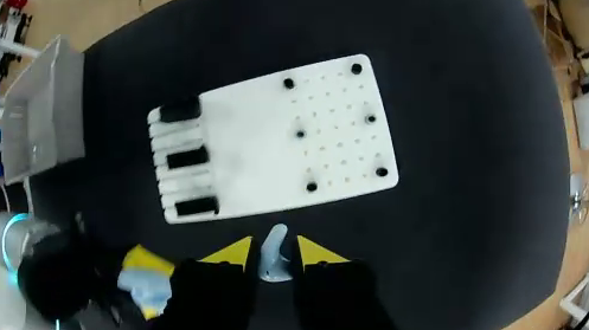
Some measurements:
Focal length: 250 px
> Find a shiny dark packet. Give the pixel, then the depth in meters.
I can't answer that: there isn't a shiny dark packet in the photo.
> narrower than 0.3m, the board seen at (274, 140)? (yes/no)
Yes.
